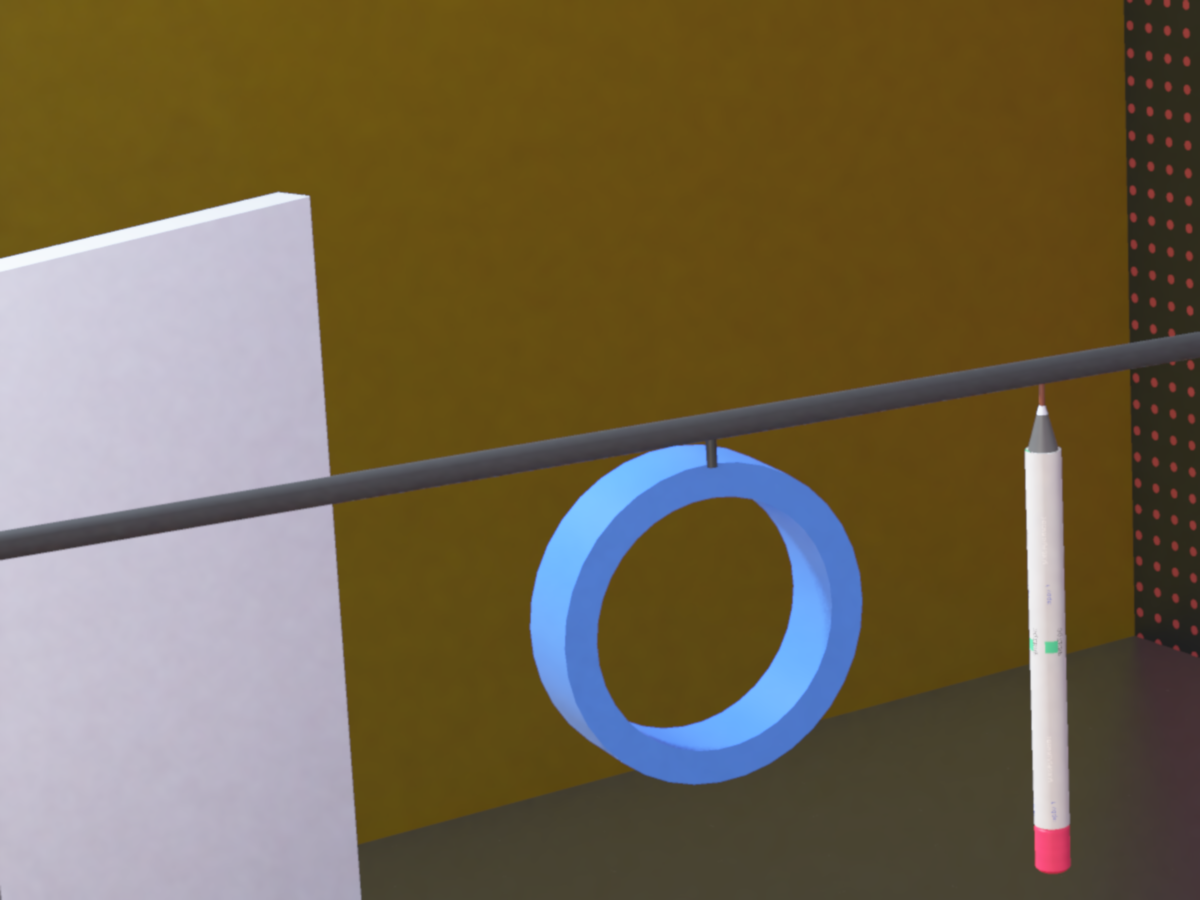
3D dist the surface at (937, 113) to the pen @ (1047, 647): 3.71m
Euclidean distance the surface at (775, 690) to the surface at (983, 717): 3.78m
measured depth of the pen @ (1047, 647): 1.13m
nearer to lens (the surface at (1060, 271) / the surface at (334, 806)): The surface at (334, 806)
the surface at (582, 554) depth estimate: 1.06m
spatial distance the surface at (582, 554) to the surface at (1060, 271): 3.95m
